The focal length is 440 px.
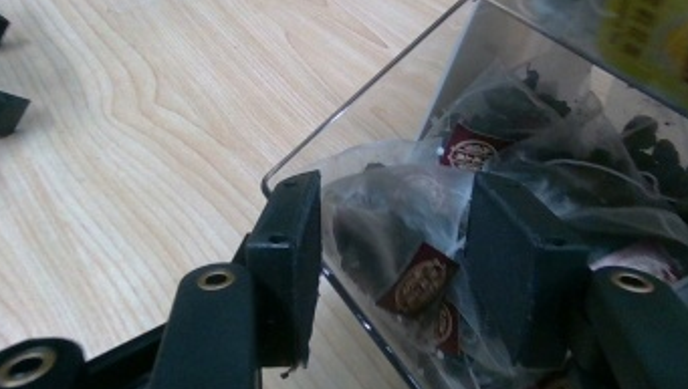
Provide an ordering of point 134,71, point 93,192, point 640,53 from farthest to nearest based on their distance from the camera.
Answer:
point 134,71
point 93,192
point 640,53

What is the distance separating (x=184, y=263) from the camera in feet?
0.66

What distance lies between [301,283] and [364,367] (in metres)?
0.11

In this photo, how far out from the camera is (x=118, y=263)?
19.9 cm

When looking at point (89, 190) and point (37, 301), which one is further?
point (89, 190)

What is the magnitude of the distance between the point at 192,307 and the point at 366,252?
0.08 m

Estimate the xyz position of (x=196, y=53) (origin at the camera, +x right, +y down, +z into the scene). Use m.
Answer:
(-0.101, -0.097, 0.302)

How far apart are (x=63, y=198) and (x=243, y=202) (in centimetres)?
8.8

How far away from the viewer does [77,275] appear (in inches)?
7.66

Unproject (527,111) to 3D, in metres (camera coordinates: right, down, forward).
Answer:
(0.058, -0.026, 0.137)

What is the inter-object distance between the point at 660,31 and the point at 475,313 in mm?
84

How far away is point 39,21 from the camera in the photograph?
31.6 centimetres

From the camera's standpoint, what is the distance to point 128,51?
29.9cm

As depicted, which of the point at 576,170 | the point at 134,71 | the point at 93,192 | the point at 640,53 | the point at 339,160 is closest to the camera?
the point at 640,53

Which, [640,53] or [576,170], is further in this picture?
[576,170]

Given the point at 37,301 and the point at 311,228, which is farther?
the point at 37,301

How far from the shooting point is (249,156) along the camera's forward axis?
0.24 metres

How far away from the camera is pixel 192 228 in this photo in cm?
21.3

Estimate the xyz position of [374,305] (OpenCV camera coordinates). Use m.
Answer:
(0.010, 0.035, 0.137)

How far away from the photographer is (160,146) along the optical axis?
9.66 inches

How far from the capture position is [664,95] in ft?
0.26

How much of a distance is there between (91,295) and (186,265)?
40 millimetres

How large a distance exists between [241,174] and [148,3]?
19.9cm
